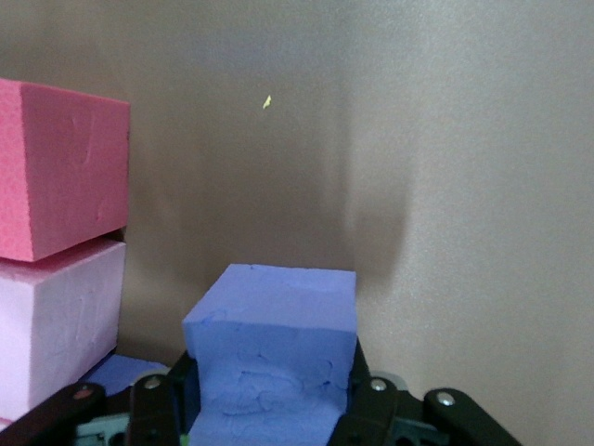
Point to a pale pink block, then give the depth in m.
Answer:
[50,324], 0.140 m

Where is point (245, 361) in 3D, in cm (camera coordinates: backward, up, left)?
(-12.4, -4.6, 1.9)

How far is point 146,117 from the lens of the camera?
0.167 m

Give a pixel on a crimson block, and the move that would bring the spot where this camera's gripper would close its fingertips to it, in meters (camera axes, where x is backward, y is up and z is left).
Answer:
(56, 177), offset (0.036, 0.080, 0.078)

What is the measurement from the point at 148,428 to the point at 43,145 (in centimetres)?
9.8

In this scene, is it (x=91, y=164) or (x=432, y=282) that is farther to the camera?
(x=432, y=282)

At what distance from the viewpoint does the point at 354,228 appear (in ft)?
0.552

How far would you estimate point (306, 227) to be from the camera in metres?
0.171

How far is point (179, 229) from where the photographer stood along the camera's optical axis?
0.582ft

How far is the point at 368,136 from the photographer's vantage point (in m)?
0.159

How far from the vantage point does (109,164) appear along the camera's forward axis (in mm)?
158

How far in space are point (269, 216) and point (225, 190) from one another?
0.024 metres

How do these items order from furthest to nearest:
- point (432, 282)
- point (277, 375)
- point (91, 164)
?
point (432, 282), point (91, 164), point (277, 375)

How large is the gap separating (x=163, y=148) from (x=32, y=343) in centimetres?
9.5

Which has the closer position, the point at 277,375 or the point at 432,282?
the point at 277,375

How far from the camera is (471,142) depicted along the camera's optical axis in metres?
0.155

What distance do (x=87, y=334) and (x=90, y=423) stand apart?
0.251 ft

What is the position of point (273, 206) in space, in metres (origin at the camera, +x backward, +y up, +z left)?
(-0.170, 0.010, 0.013)

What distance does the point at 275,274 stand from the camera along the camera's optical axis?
0.531ft
